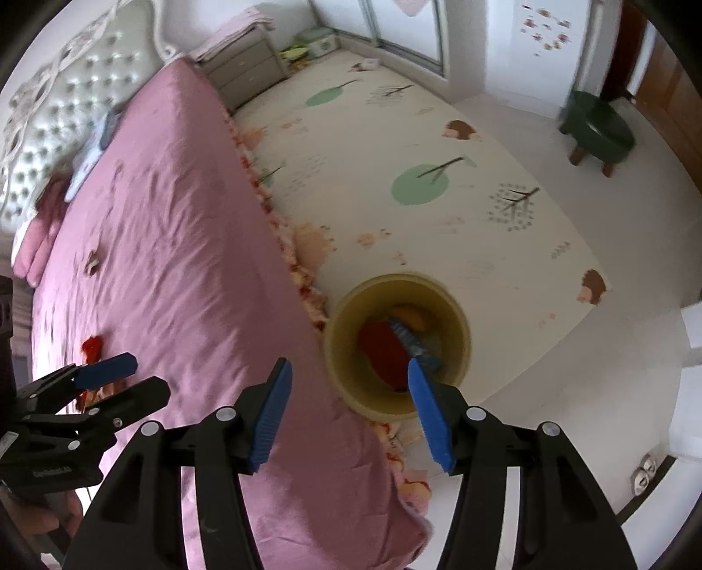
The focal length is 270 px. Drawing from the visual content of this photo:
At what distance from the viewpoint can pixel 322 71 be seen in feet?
3.87

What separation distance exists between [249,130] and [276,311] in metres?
1.24

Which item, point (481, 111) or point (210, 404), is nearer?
point (210, 404)

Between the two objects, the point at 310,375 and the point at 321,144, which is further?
the point at 321,144

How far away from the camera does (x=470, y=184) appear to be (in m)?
0.80

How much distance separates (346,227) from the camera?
0.88m

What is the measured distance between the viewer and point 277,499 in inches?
8.93

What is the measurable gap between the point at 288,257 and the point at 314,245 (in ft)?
0.67

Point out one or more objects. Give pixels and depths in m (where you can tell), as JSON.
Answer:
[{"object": "grey nightstand", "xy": [245, 75], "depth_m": 1.086}, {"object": "small scrap", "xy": [92, 261]}, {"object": "red scrap", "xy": [92, 347]}]

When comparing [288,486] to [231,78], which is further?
[231,78]

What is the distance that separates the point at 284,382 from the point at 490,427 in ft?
0.28

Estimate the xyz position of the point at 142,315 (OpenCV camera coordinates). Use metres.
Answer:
(-0.348, 0.036, 0.353)

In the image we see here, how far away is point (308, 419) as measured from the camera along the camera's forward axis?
30.1cm

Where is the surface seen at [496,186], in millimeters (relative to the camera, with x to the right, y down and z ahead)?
(507, -376, 779)

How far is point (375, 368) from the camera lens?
698mm

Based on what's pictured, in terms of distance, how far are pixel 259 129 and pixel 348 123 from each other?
49.4 centimetres

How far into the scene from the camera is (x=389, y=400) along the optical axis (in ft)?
2.03

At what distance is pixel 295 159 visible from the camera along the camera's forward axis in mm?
1011
